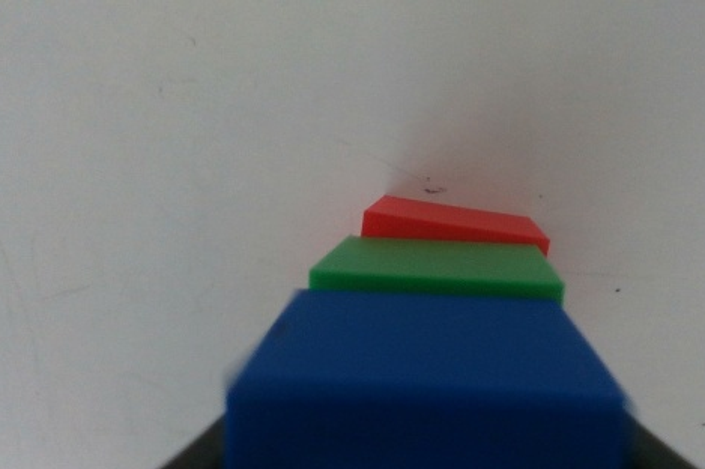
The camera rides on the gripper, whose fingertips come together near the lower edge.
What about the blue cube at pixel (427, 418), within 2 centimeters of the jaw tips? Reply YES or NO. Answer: NO
